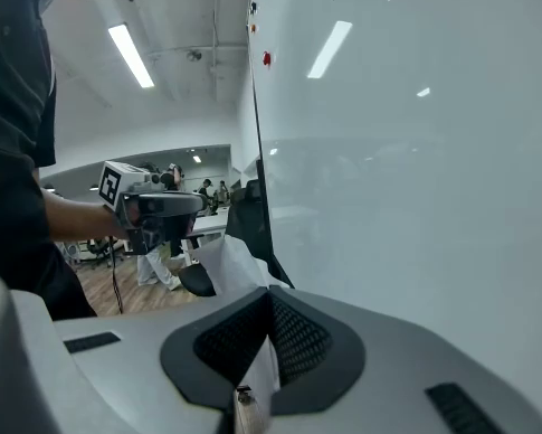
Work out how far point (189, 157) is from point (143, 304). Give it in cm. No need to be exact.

~317 centimeters

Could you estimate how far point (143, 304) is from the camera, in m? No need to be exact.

~1.53 meters

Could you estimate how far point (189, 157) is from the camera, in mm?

~3578 millimeters

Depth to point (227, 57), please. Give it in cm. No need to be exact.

~180 centimeters

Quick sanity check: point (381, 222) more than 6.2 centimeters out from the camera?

yes

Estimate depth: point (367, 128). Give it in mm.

~101 millimeters

